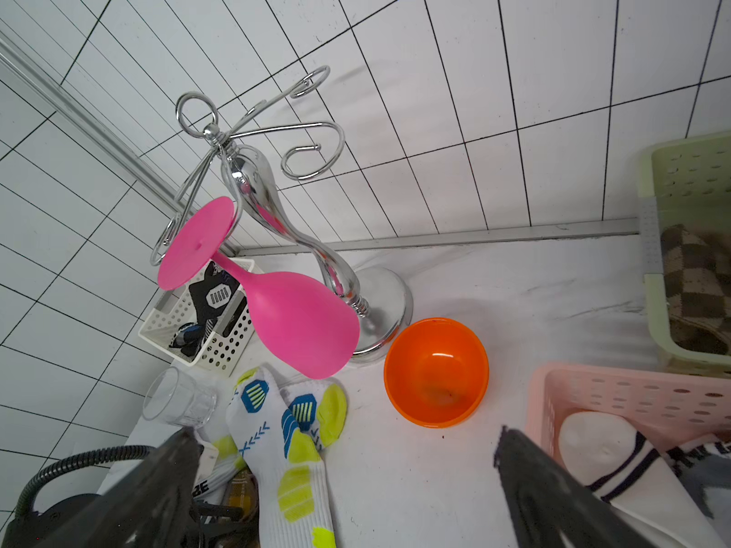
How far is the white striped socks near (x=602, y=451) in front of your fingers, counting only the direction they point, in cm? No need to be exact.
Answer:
Roughly 11 centimetres
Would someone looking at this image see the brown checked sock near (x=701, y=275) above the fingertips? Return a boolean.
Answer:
True
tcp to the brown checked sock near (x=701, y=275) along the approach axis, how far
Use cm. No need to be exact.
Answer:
Roughly 18 centimetres
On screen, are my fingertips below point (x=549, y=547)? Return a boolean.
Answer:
False
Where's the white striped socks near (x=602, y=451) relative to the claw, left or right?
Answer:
Right
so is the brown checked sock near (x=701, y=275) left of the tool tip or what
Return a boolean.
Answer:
False
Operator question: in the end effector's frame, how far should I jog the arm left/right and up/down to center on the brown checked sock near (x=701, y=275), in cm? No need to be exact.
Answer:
Right by 31 centimetres, then down by 3 centimetres
